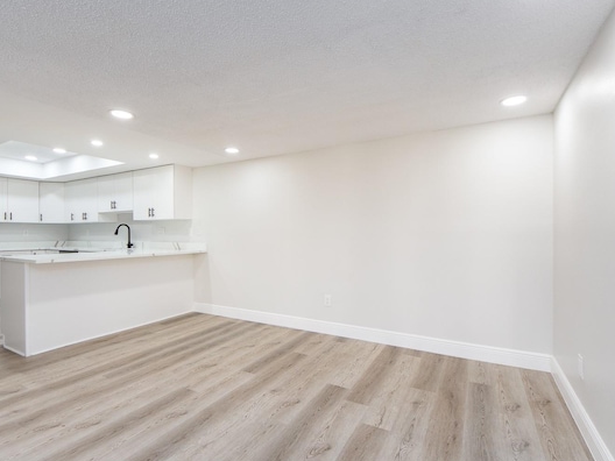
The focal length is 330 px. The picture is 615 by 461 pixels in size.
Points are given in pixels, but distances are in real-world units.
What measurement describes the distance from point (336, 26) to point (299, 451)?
222 centimetres

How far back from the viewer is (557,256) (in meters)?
2.70

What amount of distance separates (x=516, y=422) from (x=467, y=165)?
2.05 meters

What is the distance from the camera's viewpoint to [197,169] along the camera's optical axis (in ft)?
16.2

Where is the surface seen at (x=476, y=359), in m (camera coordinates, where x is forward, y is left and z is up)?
(3.11, -1.54, -1.16)

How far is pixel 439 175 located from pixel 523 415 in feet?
6.57

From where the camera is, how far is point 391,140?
3.45 metres

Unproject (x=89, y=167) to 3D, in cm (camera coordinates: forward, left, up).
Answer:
(496, 340, 100)

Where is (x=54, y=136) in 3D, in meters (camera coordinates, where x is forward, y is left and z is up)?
(3.31, 2.65, 0.98)

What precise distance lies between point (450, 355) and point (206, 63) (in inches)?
126

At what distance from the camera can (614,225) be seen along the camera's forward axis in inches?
59.8

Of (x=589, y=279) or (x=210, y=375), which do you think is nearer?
(x=589, y=279)

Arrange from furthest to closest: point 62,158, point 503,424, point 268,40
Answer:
1. point 62,158
2. point 503,424
3. point 268,40

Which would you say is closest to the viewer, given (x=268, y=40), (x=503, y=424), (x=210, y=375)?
(x=268, y=40)

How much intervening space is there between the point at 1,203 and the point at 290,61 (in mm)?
6428

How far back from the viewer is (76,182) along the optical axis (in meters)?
5.95

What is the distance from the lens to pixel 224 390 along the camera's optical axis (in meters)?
2.52

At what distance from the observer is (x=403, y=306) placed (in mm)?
3439

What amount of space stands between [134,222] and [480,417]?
5507 millimetres

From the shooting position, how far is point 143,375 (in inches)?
108

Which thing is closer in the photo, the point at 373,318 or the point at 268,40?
the point at 268,40

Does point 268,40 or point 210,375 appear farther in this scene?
point 210,375

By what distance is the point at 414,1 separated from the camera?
1.38 m
